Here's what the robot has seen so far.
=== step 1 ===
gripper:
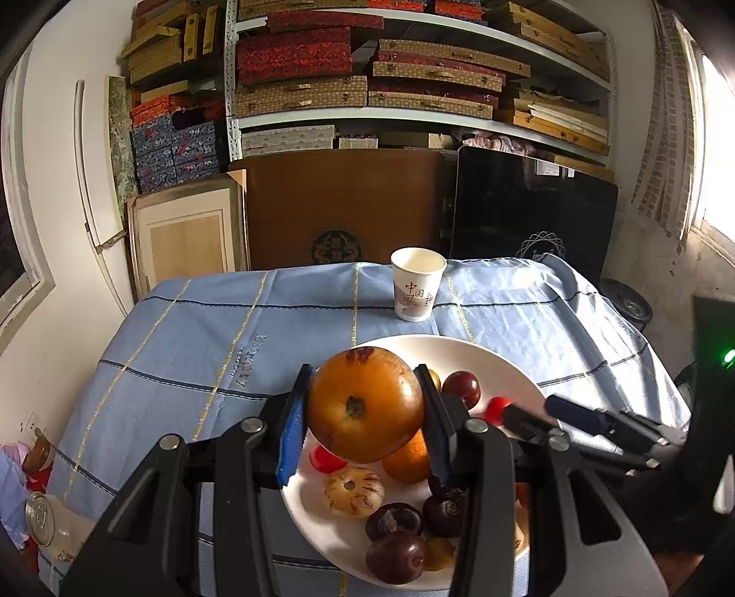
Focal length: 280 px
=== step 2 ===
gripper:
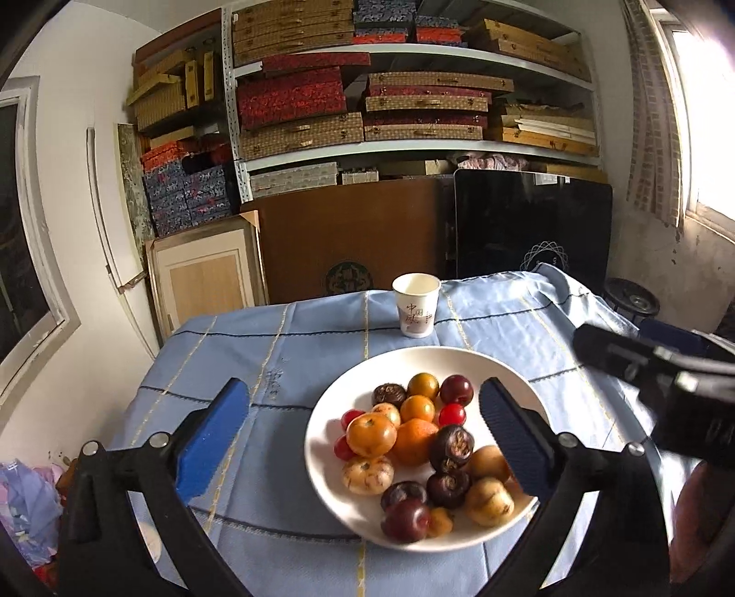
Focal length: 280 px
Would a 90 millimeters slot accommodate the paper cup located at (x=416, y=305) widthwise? yes
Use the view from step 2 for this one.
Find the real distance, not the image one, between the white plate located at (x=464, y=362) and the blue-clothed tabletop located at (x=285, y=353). Around 273 millimeters, point to point.
